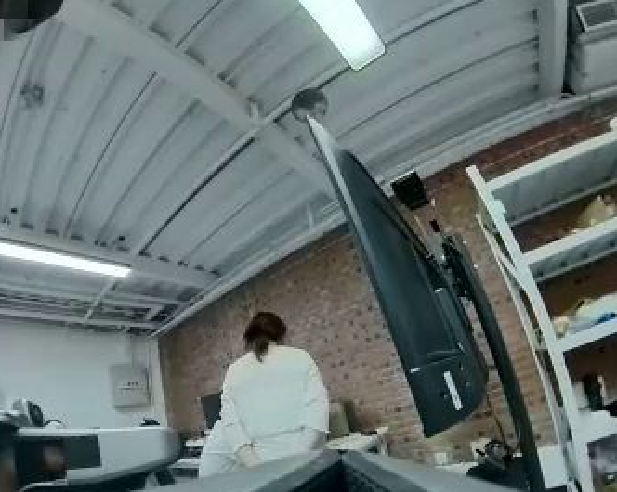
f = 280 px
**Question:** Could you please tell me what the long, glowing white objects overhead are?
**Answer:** They are ceiling lights.

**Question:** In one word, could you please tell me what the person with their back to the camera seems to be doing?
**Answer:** Sitting

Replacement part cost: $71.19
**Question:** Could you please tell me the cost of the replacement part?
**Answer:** The replacement part costs $71.19.

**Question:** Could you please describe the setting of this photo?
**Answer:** It is an indoor workspace with a brick wall and a white corrugated ceiling.

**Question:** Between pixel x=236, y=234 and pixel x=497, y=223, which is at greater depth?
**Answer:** pixel x=236, y=234

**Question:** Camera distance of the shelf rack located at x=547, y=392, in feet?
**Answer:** 3.7 ft

